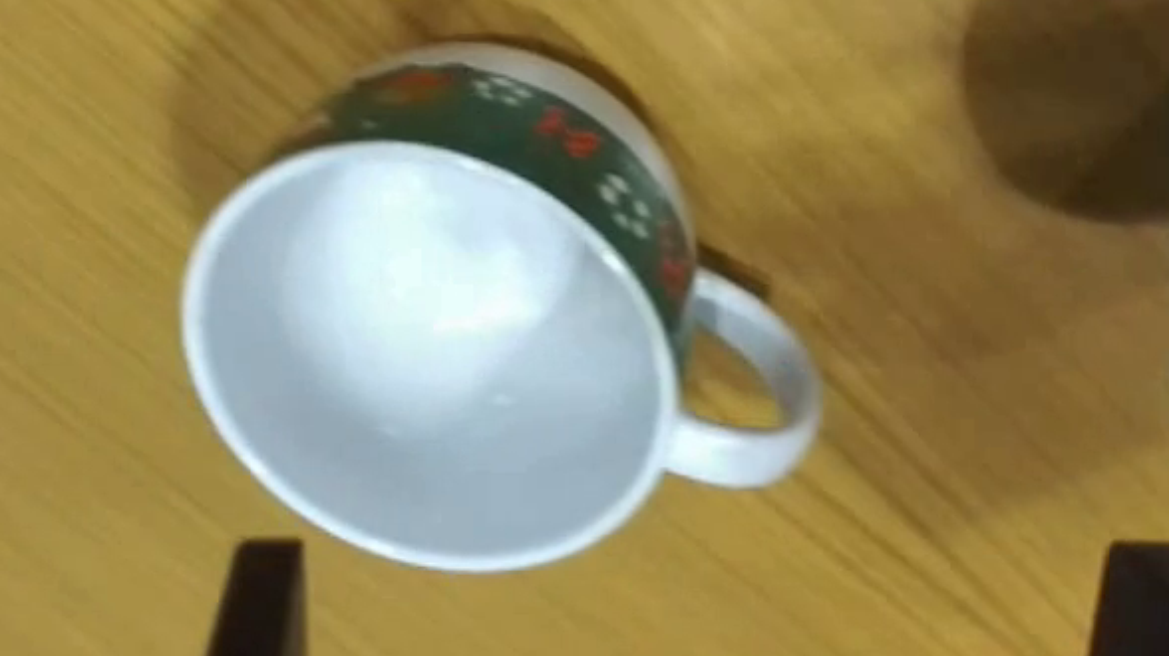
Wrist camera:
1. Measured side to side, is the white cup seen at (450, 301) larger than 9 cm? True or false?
true
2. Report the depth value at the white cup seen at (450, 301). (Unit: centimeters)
Looks like 41.7 cm.
